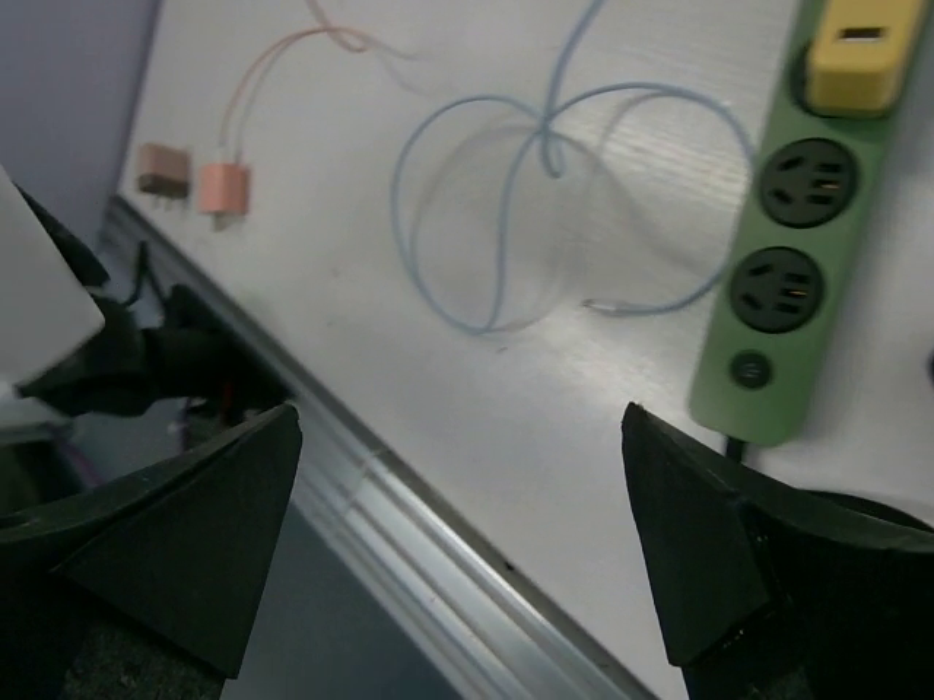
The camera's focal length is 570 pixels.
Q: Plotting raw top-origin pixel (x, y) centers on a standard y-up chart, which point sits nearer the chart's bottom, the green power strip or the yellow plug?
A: the yellow plug
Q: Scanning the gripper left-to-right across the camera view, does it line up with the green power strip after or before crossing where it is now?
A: after
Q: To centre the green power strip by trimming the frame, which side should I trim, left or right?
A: left
